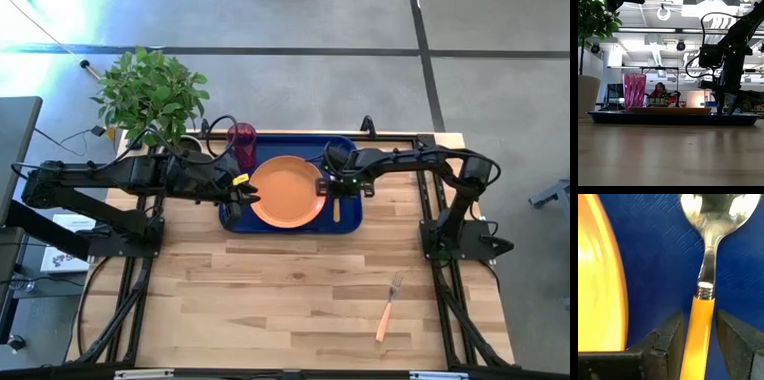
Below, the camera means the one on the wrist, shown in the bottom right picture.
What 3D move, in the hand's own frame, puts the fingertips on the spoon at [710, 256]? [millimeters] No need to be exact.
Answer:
5 mm to the right, then 38 mm up, then 4 mm forward
